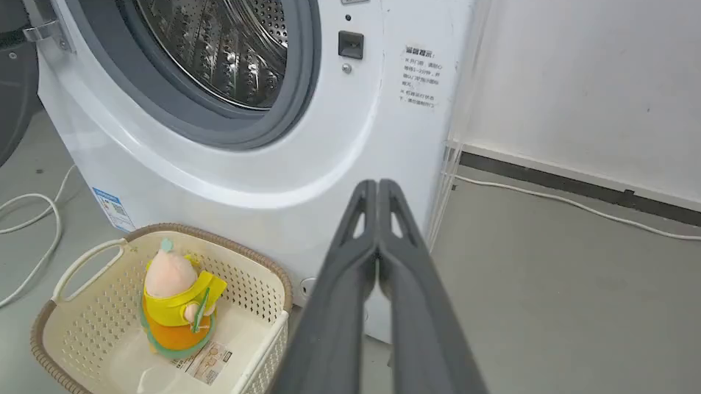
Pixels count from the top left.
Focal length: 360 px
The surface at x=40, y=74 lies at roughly 507 millimeters from the camera.
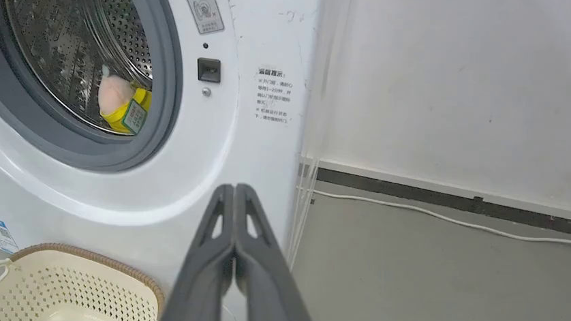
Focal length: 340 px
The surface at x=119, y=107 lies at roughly 486 millimeters from the camera.
